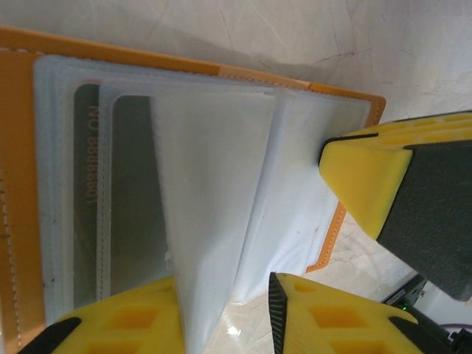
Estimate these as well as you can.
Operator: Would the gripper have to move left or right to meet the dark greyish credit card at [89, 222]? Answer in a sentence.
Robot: Aligning the TCP with the dark greyish credit card at [89, 222] requires a shift to the left.
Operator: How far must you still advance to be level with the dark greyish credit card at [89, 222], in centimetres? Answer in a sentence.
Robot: Looking down the gripper's axis, the fingertips are behind the dark greyish credit card at [89, 222] by 0.6 centimetres.
